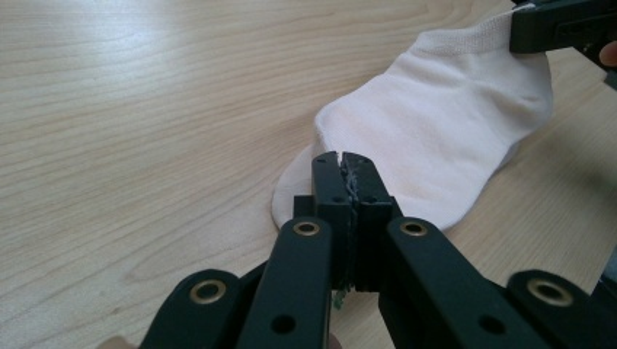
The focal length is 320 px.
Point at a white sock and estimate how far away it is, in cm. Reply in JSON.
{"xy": [435, 119], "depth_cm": 18.4}
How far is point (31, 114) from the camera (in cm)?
13.2
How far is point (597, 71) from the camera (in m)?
0.389
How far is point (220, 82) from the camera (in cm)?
17.7
